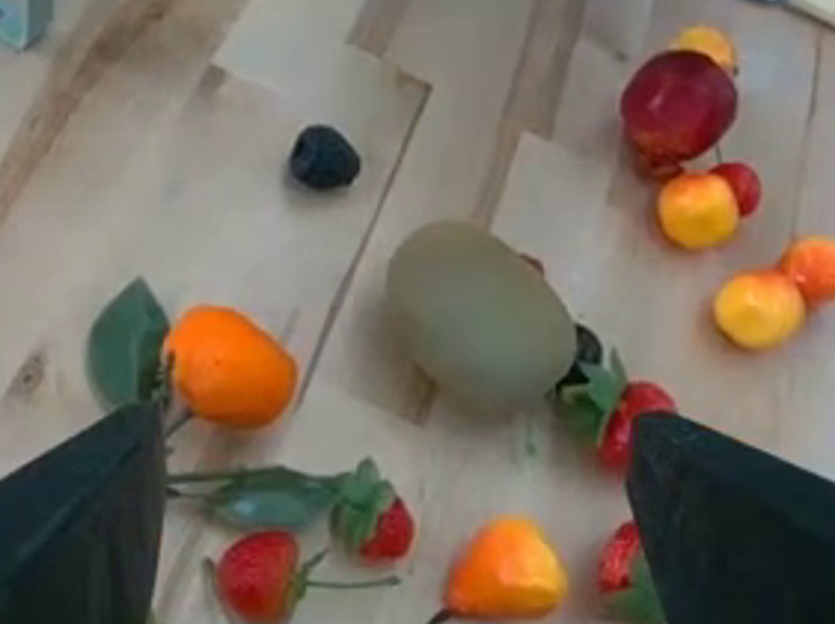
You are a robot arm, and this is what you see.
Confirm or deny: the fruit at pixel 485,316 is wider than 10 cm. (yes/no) no
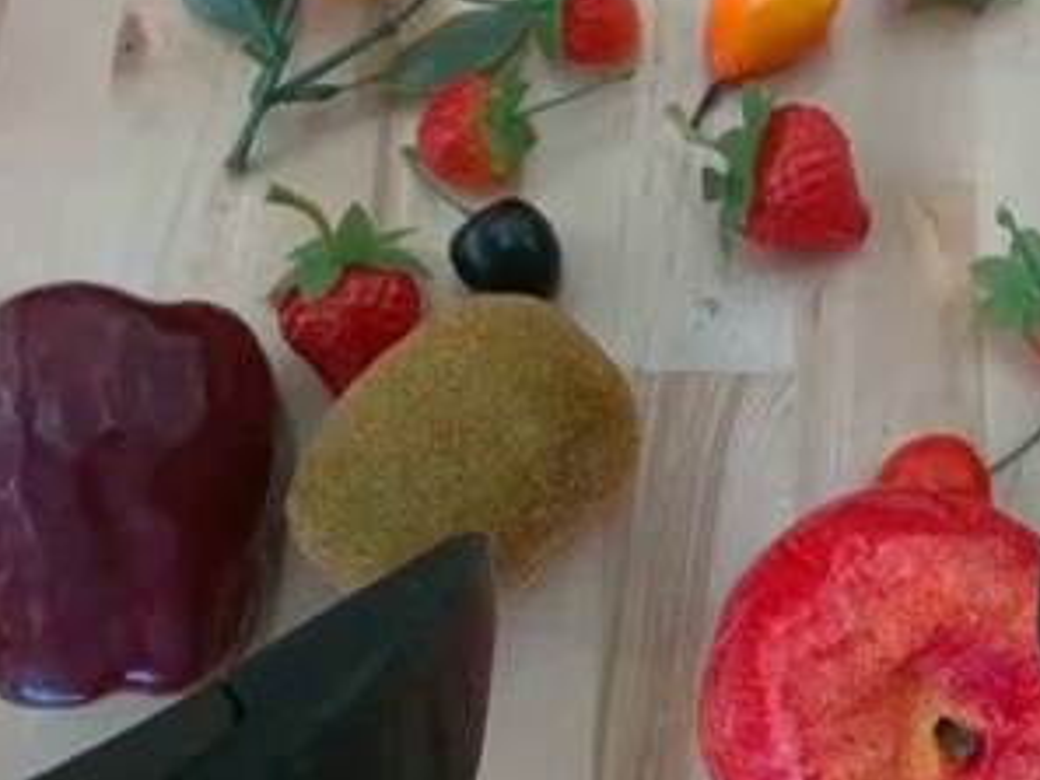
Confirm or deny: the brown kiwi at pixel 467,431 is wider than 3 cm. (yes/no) yes
